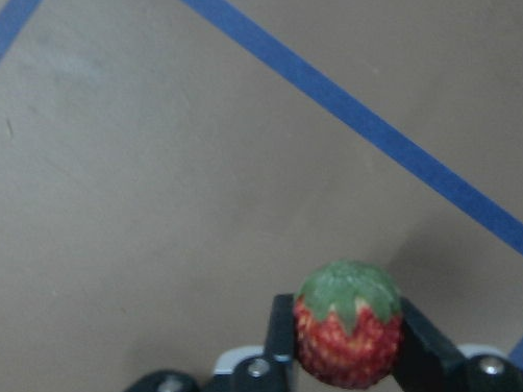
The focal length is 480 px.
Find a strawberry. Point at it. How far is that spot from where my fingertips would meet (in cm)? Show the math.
Where the fingertips would meet: at (343, 324), depth ≈ 16.0 cm
Strawberry: at (348, 316), depth ≈ 12.3 cm
Forward = object depth - fingertip depth = 12.3 - 16.0 = -3.7 cm
Right of the fingertips ≈ -0.2 cm
Down from the fingertips ≈ -1.5 cm
Total distance = √(forward² + right² + down²) = √((-3.7)² + (-0.2)² + (-1.5)²) = 4.0 cm
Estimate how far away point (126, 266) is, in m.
0.192
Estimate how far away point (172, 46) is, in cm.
18.4
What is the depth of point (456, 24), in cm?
18.2
